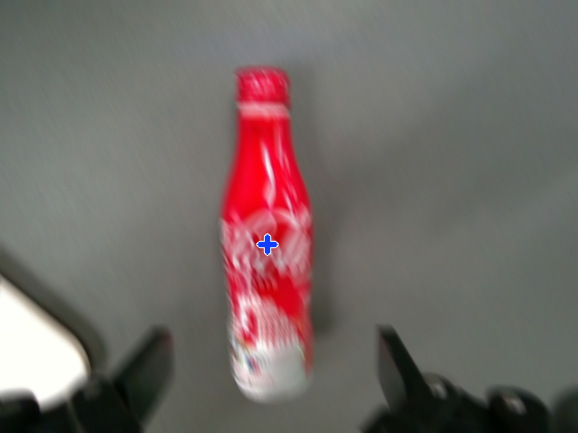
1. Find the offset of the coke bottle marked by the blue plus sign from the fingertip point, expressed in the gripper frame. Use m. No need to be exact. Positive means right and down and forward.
0.00, -0.04, 0.03
